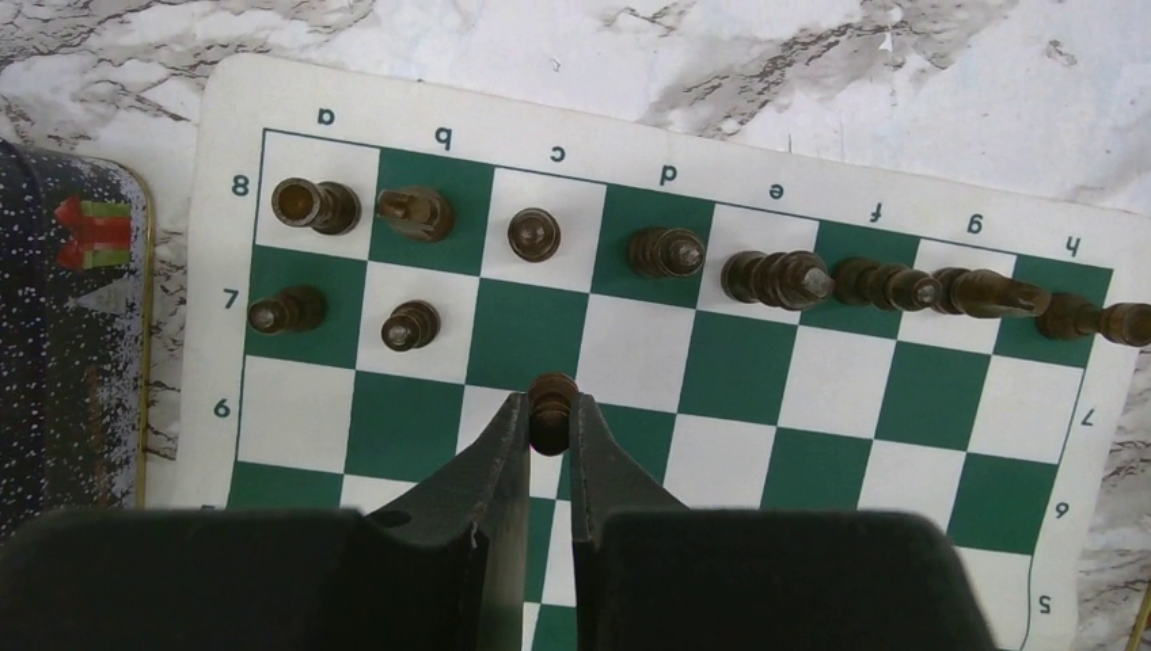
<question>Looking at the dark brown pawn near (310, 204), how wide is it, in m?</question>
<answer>0.013 m.</answer>
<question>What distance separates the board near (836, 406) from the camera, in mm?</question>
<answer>210 mm.</answer>
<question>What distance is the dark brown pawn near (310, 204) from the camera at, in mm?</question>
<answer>163 mm.</answer>
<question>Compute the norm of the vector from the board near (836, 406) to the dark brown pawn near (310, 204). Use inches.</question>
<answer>7.3 in.</answer>
